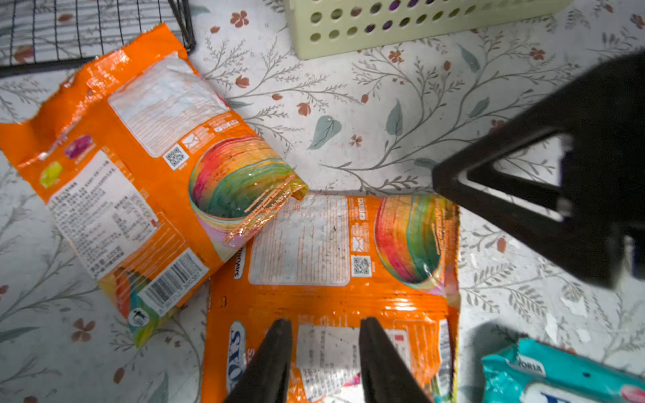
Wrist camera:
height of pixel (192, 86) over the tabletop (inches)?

1.0 inches

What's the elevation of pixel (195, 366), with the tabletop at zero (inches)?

0.0 inches

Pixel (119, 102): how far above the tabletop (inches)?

1.1 inches

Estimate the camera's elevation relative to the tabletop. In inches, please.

6.5 inches

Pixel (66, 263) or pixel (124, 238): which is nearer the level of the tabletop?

pixel (66, 263)

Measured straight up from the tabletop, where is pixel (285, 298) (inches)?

1.0 inches

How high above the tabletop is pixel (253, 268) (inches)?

0.7 inches

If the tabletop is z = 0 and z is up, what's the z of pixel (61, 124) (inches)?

0.9 inches

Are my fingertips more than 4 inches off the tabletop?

no

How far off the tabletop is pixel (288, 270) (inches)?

0.9 inches

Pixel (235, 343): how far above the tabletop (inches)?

0.8 inches

